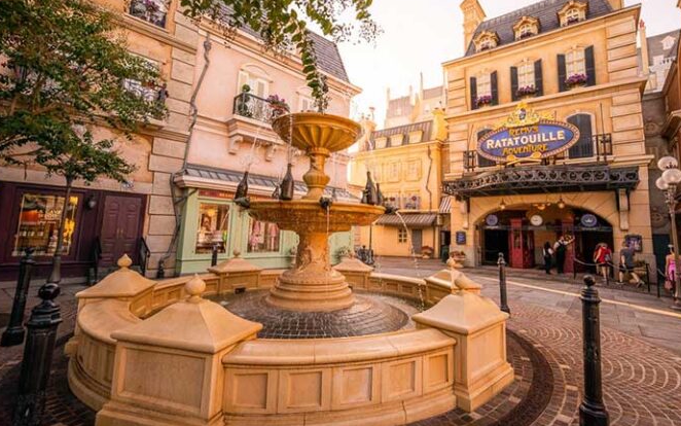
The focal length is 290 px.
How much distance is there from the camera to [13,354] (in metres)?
4.28

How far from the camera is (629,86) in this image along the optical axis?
46.0 feet

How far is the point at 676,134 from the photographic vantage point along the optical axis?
14660 millimetres

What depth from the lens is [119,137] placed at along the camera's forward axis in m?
10.7

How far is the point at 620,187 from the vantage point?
43.9ft

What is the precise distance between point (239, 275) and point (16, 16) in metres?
6.10

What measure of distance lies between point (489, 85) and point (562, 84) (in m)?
3.79

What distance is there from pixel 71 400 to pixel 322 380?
2.63 metres

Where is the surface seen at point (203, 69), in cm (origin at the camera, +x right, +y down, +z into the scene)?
(-582, -612, 1273)

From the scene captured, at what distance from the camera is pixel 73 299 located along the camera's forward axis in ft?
25.1

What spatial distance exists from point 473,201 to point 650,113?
1220 cm

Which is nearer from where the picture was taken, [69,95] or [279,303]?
[279,303]

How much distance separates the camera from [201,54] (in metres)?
12.8

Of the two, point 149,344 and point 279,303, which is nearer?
point 149,344

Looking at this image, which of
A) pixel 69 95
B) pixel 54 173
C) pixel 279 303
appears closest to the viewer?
pixel 279 303

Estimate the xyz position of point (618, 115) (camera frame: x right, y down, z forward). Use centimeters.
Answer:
(1383, -482, 1417)

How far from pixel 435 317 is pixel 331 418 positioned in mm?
1481

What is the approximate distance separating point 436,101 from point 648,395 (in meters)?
54.0

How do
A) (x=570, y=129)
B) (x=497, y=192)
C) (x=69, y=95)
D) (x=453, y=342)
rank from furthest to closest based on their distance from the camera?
(x=497, y=192) → (x=570, y=129) → (x=69, y=95) → (x=453, y=342)

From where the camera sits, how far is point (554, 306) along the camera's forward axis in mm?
8046

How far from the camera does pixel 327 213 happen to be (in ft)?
15.4

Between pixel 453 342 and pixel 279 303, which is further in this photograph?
pixel 279 303

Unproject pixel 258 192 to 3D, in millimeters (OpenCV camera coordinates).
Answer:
(-3694, -911, 13504)
